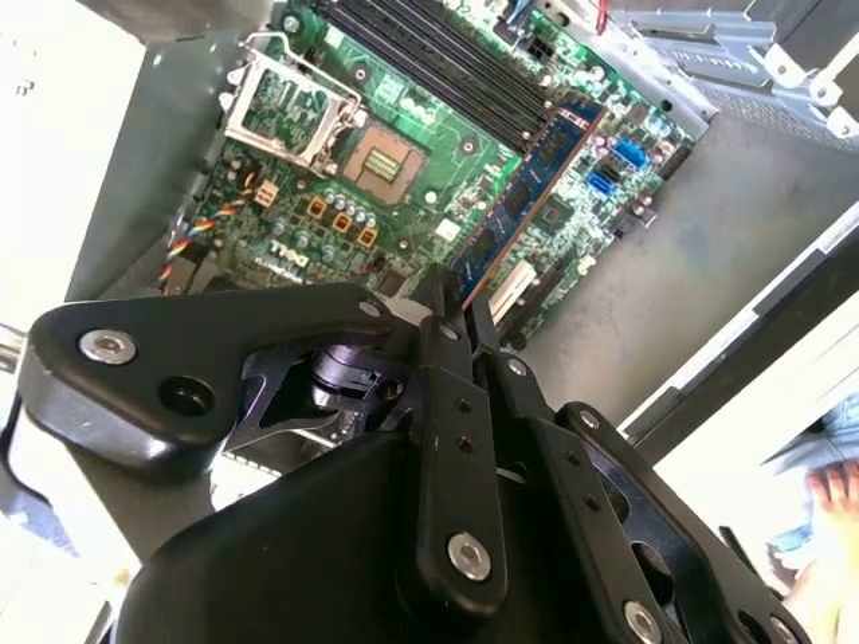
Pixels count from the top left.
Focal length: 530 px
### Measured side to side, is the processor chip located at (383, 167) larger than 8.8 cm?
nope

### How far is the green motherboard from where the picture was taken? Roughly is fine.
34 cm

